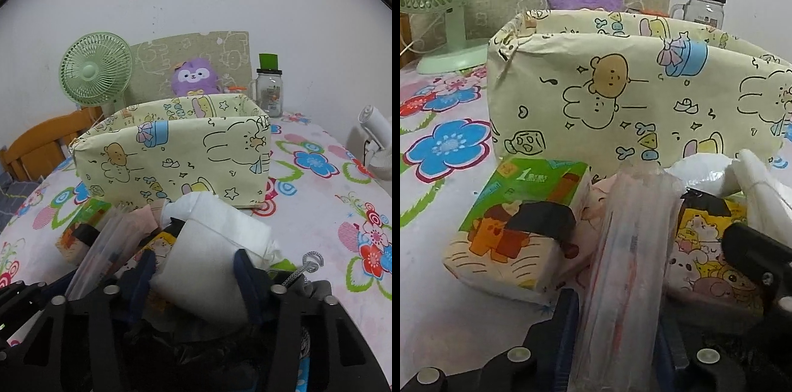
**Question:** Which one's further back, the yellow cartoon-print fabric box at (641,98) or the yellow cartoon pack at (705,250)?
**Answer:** The yellow cartoon-print fabric box

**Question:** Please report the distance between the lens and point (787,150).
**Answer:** 26.9 cm

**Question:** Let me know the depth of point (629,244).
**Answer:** 11.3 cm

